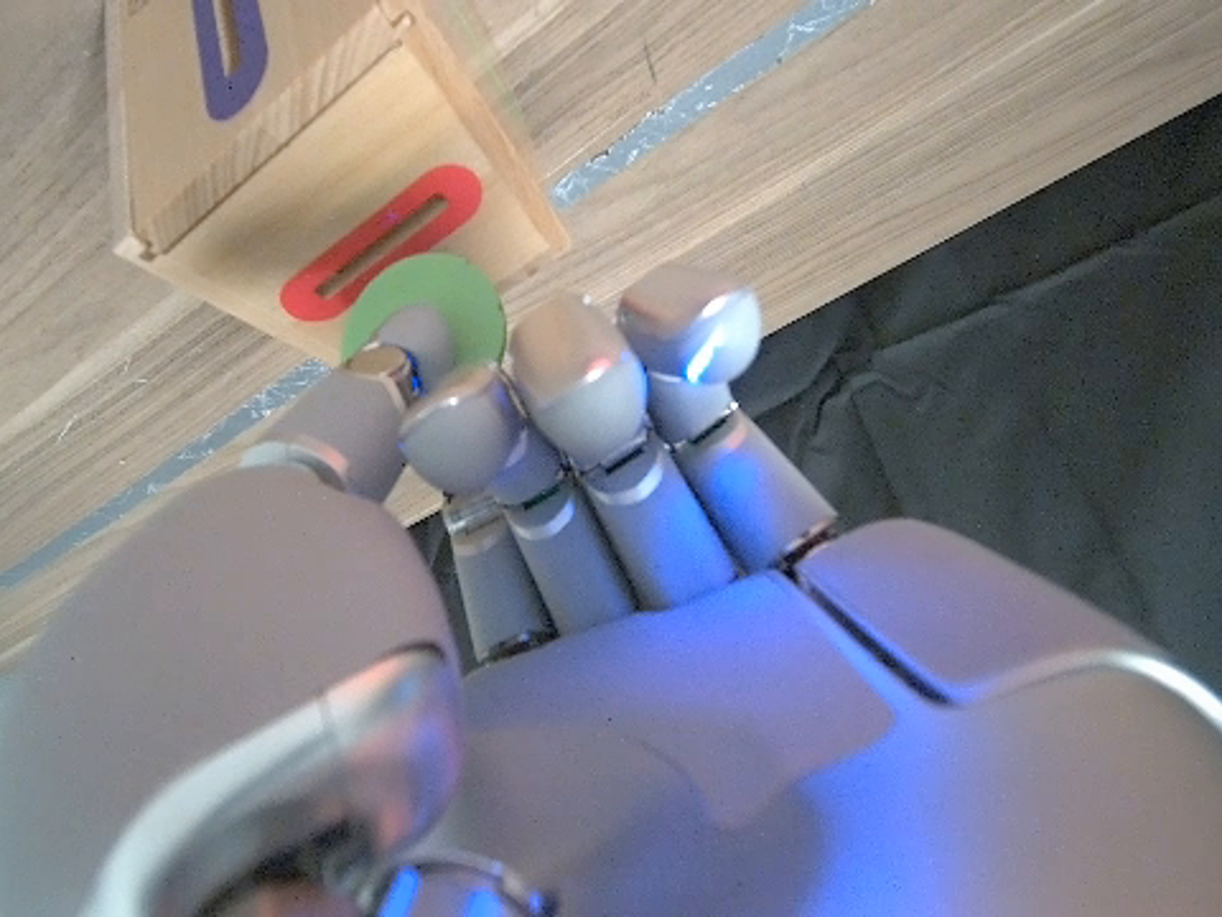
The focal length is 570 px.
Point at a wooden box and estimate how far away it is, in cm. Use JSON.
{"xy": [334, 154], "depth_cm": 12.7}
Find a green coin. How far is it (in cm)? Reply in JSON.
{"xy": [467, 289], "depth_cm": 12.7}
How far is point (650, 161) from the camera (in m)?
0.277
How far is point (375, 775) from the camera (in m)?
0.045
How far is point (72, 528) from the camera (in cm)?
37.8
